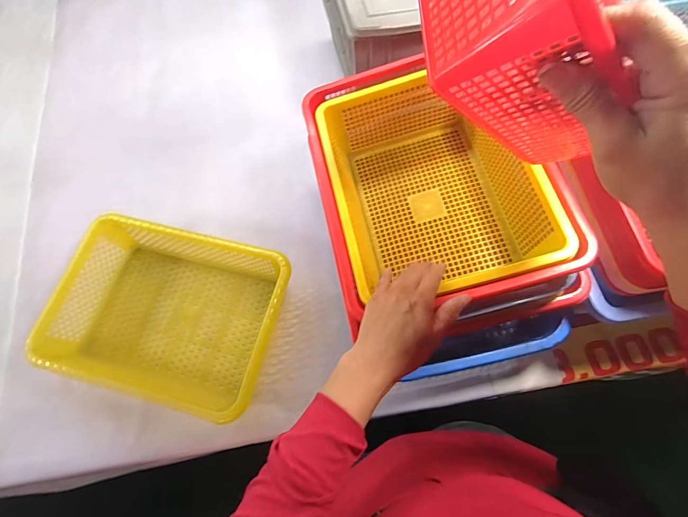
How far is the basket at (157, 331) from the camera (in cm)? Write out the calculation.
Endpoints: (60, 280), (268, 344)
True size ≈ 35.8 cm
Apparent size = √((268 − 60)² + (344 − 280)²) = 218 px
Focal length ≈ 370 px
Distance = focal length × true size / apparent size = 370 × 35.8 / 218 = 60.8 cm
